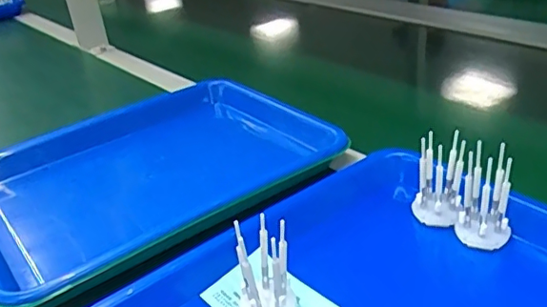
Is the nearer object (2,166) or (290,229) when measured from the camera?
(290,229)

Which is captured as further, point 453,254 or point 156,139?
point 156,139

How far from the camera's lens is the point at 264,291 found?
382mm

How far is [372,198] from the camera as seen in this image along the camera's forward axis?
1.579 ft

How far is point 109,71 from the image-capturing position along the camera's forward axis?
0.99m

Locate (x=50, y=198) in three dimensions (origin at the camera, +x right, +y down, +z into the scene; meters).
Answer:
(-0.250, 0.051, 0.616)

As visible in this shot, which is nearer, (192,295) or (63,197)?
(192,295)

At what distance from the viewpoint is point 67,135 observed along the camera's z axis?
0.60 meters

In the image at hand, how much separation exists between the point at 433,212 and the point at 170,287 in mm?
210

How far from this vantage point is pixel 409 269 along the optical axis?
423 mm

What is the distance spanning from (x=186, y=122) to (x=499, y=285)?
1.353 ft

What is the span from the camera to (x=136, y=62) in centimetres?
104.6

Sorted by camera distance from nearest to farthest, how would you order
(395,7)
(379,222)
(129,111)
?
(379,222), (129,111), (395,7)

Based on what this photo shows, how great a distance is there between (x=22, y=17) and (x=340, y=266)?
115.3 cm

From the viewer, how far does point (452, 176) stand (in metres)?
0.44

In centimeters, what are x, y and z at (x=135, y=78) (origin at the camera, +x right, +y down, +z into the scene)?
(-26.5, -14.4, 105.8)

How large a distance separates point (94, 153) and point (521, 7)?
4.073ft

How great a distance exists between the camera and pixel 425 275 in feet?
1.36

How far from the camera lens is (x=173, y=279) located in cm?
39.0

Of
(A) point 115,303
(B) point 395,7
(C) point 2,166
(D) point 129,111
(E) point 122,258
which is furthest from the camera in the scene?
(B) point 395,7

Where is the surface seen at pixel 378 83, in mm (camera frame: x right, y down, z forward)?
(382, -254, 1996)

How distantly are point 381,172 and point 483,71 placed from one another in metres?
2.25

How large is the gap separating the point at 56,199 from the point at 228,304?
318 millimetres
